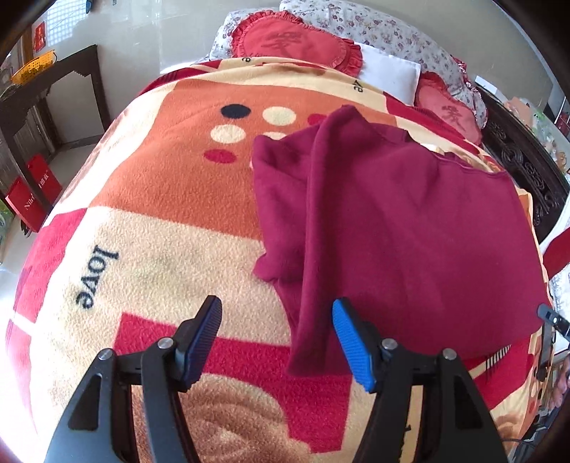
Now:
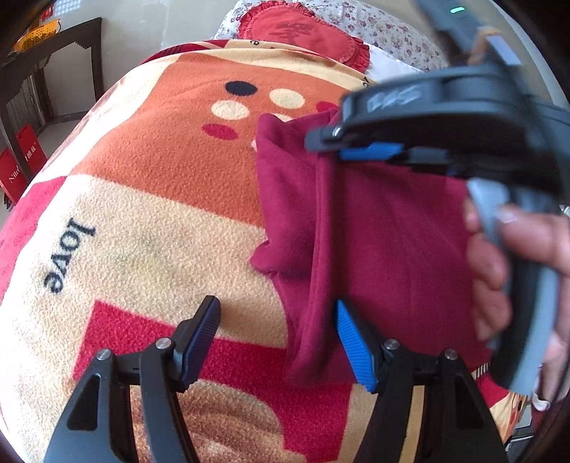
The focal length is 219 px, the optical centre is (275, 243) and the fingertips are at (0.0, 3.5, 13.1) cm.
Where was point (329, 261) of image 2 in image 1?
[320, 267]
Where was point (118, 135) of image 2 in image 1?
[129, 168]
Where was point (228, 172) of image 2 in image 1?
[229, 193]
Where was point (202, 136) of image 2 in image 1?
[204, 162]
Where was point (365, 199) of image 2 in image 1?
[355, 207]
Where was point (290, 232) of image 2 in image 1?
[285, 243]
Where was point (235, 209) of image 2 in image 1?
[237, 227]
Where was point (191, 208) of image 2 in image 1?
[199, 229]
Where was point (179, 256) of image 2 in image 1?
[192, 271]
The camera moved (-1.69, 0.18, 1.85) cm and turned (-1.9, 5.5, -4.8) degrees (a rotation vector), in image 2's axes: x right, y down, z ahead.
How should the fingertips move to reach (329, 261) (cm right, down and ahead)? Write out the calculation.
Same point in image 1: (320, 267)
Lens distortion: small
With the camera's turn undone = (320, 267) rotated by (1.9, -5.5, 4.8) degrees = (297, 262)
Shift in x = 297 - 329 = -32 px
Pixels from centre = 297 - 275 = 22 px
Depth = (focal length * move right - pixels from centre * move ahead) / shift = (219 * (-1.69) - 22 * 1.85) / (-32) = (-370.11 - 40.7) / (-32) = -410.81 / (-32) = 12.8 cm
Right of the camera = (x - centre x) * depth / focal length = (329 - 275) * 12.8 / 219 = 3.2 cm
Down from the camera = (y - centre y) * depth / focal length = (261 - 243) * 12.8 / 219 = 1.1 cm
Offset = (right, down, depth) - fingertips = (3.2, 1.1, 12.8) - (0.0, 3.5, 13.1) = (3.2, -2.4, -0.3) cm
Between the fingers? no
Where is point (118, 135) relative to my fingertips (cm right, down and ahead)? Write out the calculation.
Same point in image 1: (129, 168)
Lens distortion: too large to triangulate
Depth ~ 14.1 cm
Right of the camera ~ -14.2 cm
Down from the camera ~ -9.7 cm
Offset = (right, down, depth) - fingertips = (-14.2, -9.7, 14.1) - (0.0, 3.5, 13.1) = (-14.2, -13.2, 1.0) cm
Between the fingers? no
